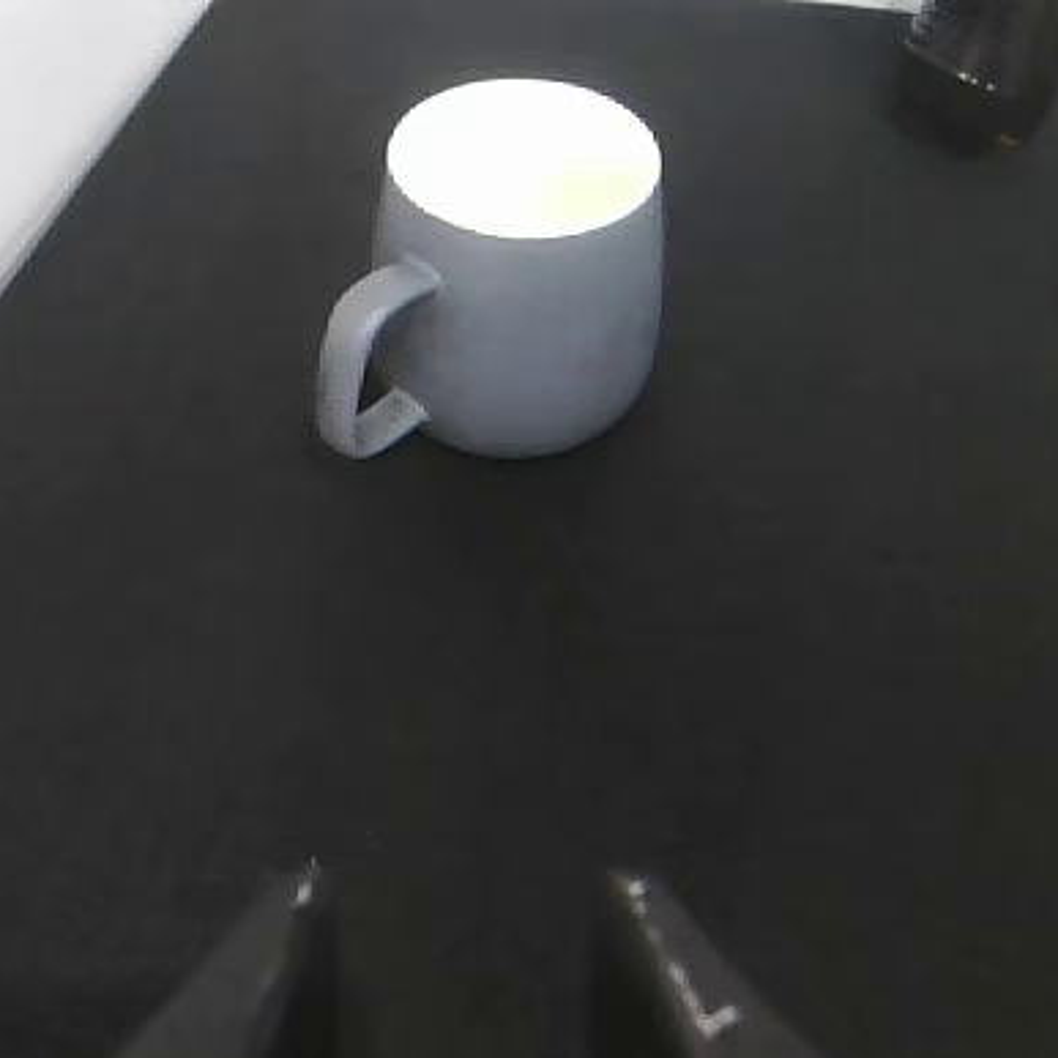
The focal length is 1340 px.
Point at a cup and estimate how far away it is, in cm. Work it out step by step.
Pixel: (507, 307)
Opposite edges: (489, 83), (489, 455)
Size in the image = 455 − 83 = 372 px
Real size ≈ 10.8 cm
Depth = focal length × real size / size in the image = 1340 × 10.8 / 372 = 38.9 cm
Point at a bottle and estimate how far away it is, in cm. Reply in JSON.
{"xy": [982, 61], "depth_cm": 51.0}
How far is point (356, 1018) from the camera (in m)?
0.28
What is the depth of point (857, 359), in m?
0.43
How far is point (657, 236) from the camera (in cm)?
38.1
